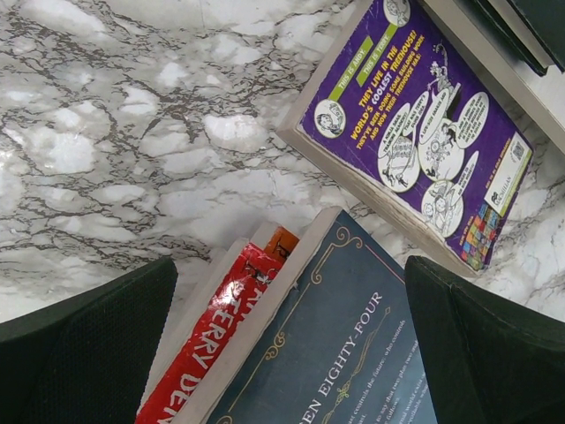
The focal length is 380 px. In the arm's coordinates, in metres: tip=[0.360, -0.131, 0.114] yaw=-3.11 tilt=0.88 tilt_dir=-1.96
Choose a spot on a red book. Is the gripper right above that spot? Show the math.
Red book: pixel (253, 269)
Spot straight below the gripper: (256, 248)
Gap right in the image ≈ -0.001 m
Gap up in the image ≈ -0.010 m
Image right, in the arm's axes = (cos(yaw), sin(yaw)) = (cos(-3.11), sin(-3.11)) = (-1.000, -0.032)
Image up, in the arm's axes = (-sin(yaw), cos(yaw)) = (0.032, -1.000)
Move = gap right × image right + gap up × image up = -0.001 × (-1.000, -0.032) + (-0.010) × (0.032, -1.000) = (0.001, 0.010) m
Goal = tip + move = (0.360, -0.131) + (0.001, 0.010) = (0.361, -0.121) m
Length of the move = √(0.001² + 0.010²) = 0.010 m
Lined up (within 0.02 m)? 0.010 < 0.02, so yes
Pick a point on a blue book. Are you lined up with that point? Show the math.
Blue book: pixel (331, 370)
Spot straight below the gripper: (256, 248)
Gap right in the image ≈ 0.031 m
Gap up in the image ≈ -0.059 m
Image right, in the arm's axes = (cos(yaw), sin(yaw)) = (cos(-3.11), sin(-3.11)) = (-1.000, -0.032)
Image up, in the arm's axes = (-sin(yaw), cos(yaw)) = (0.032, -1.000)
Move = gap right × image right + gap up × image up = 0.031 × (-1.000, -0.032) + (-0.059) × (0.032, -1.000) = (-0.033, 0.058) m
Goal = tip + move = (0.360, -0.131) + (-0.033, 0.058) = (0.327, -0.073) m
Length of the move = √((-0.033)² + 0.058²) = 0.067 m
Lined up (within 0.02 m)? 0.067 ≥ 0.02, so no
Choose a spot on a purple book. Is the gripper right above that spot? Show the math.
Purple book: pixel (404, 115)
Spot straight below the gripper: (256, 248)
Gap right in the image ≈ 0.118 m
Gap up in the image ≈ 0.076 m
Image right, in the arm's axes = (cos(yaw), sin(yaw)) = (cos(-3.11), sin(-3.11)) = (-1.000, -0.032)
Image up, in the arm's axes = (-sin(yaw), cos(yaw)) = (0.032, -1.000)
Move = gap right × image right + gap up × image up = 0.118 × (-1.000, -0.032) + 0.076 × (0.032, -1.000) = (-0.116, -0.080) m
Goal = tip + move = (0.360, -0.131) + (-0.116, -0.080) = (0.244, -0.211) m
Length of the move = √((-0.116)² + (-0.080)²) = 0.141 m
Lined up (within 0.02 m)? 0.141 ≥ 0.02, so no
